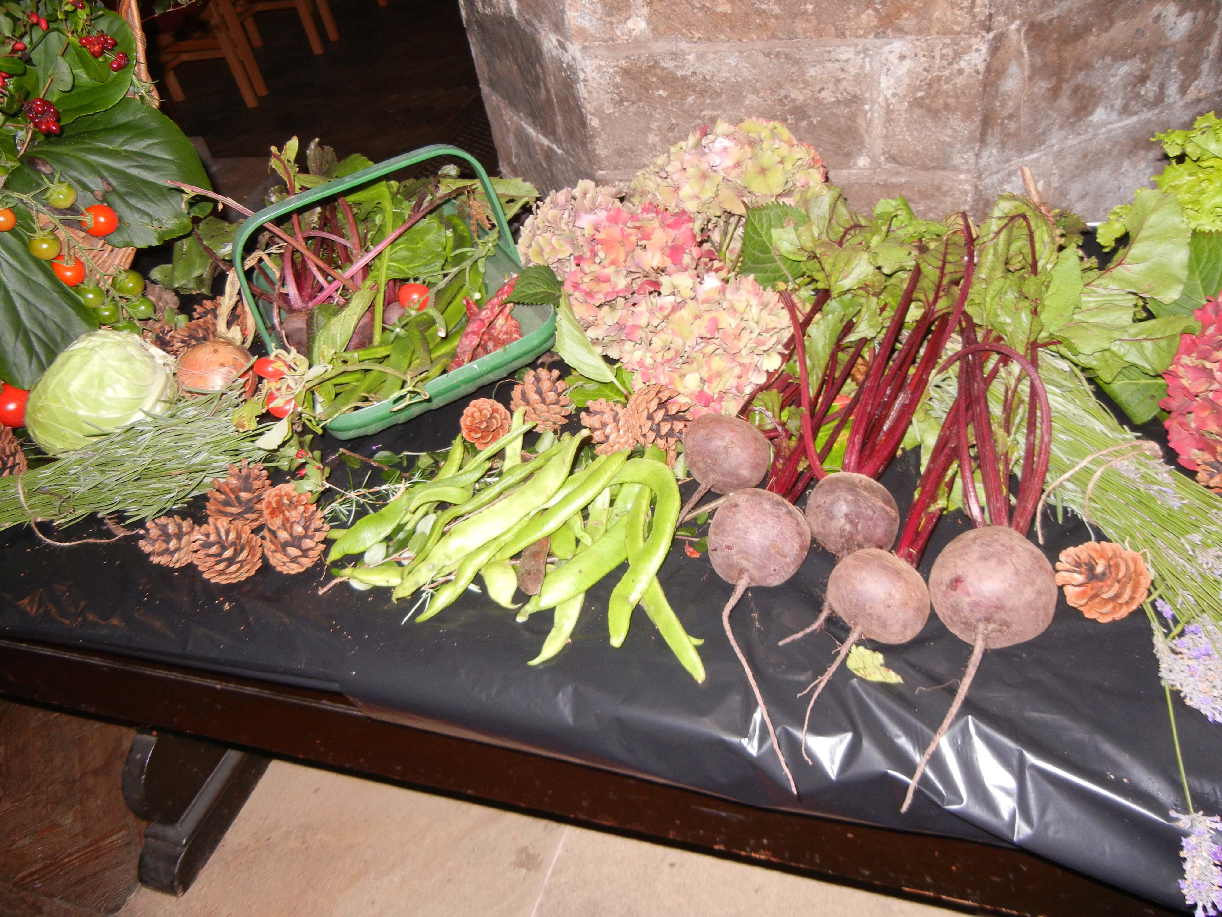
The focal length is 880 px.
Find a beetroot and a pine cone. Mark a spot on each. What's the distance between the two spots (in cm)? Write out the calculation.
Beetroot: pixel (758, 561), depth ≈ 66.4 cm
Pine cone: pixel (1103, 580), depth ≈ 62.6 cm
Offset in the image plane ≈ 23.8 cm
Depth offset = 66.4 - 62.6 = 3.8 cm
Distance = √(offset in the image plane² + depth offset²) = √(23.8² + 3.8²) = 24.1 cm
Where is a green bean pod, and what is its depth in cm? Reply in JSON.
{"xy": [656, 532], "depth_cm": 71.4}
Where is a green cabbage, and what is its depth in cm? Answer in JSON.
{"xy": [97, 390], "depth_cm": 86.0}
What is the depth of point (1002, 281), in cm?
72.2
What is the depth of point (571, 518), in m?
0.76
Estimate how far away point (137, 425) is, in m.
0.87
